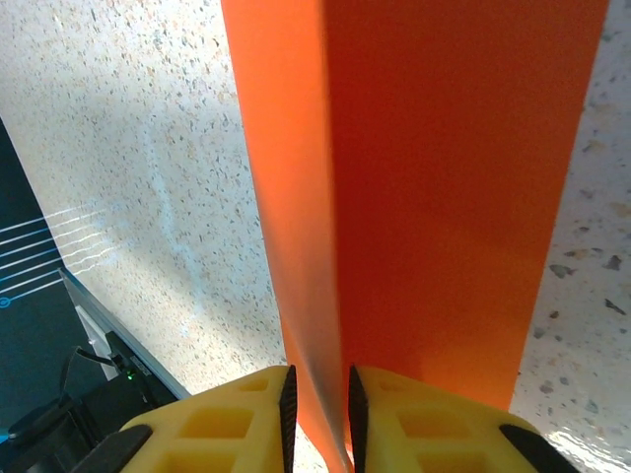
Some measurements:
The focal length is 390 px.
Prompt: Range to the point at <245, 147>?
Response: 0.148 m

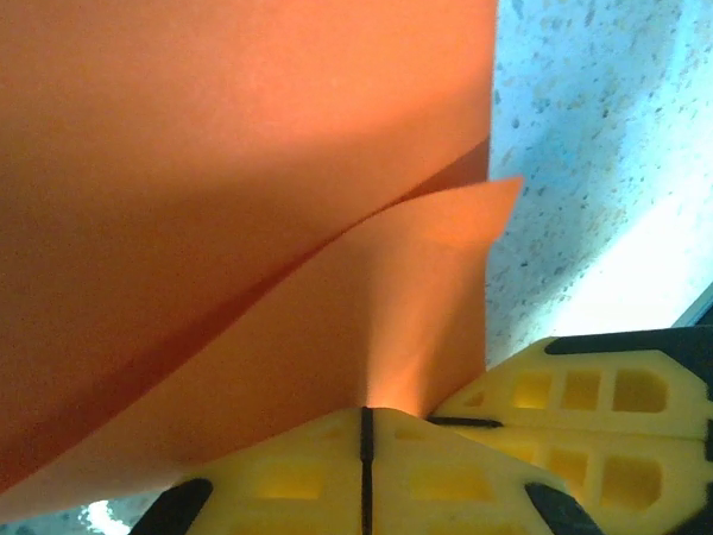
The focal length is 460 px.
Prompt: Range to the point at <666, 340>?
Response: 0.099 m

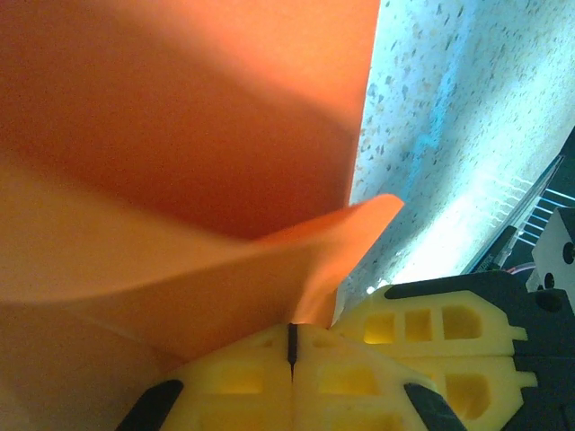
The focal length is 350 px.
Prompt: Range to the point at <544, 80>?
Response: 0.194 m

